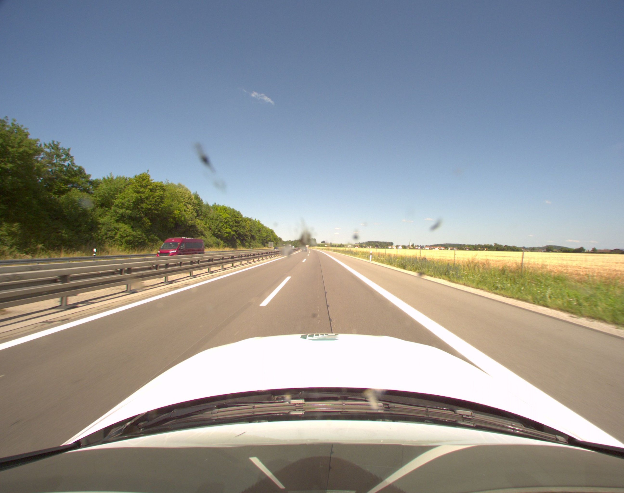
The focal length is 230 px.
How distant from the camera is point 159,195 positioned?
33.9 metres

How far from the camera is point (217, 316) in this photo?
521cm

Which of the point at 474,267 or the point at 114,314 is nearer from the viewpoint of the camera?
the point at 114,314

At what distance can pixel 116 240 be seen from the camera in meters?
28.5

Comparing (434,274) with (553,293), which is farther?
(434,274)

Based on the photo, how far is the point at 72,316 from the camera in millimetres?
5457

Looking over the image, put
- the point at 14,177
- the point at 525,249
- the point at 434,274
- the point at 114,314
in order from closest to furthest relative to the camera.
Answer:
the point at 114,314, the point at 525,249, the point at 434,274, the point at 14,177

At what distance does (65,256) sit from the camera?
2196cm

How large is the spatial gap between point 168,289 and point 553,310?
11725 millimetres

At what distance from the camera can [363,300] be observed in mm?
6446

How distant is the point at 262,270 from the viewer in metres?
15.2

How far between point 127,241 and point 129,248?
1.01 metres

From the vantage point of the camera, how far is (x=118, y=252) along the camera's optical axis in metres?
27.7

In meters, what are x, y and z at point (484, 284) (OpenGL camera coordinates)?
(6.28, -1.47, -8.74)

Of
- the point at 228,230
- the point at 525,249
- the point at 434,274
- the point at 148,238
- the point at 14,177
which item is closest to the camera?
the point at 525,249

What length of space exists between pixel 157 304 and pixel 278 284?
4216mm

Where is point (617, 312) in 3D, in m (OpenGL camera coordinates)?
(6.36, -1.40, -4.93)

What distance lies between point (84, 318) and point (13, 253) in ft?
75.2

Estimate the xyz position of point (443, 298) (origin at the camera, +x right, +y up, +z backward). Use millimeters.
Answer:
(3616, -1499, -6653)

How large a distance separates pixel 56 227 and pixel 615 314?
35634 mm

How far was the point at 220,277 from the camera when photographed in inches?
473

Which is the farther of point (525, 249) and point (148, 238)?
point (148, 238)

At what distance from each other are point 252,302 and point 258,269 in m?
9.64
